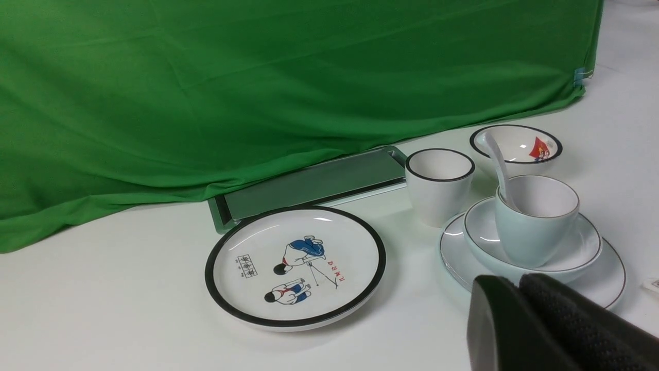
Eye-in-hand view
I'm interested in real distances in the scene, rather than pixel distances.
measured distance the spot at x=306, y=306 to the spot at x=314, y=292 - 2 cm.
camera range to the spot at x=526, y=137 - 65 cm.
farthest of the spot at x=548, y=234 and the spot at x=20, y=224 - The spot at x=20, y=224.
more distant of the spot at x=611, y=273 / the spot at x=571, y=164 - The spot at x=571, y=164.
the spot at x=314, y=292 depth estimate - 47 cm.
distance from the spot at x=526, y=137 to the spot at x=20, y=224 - 66 cm.
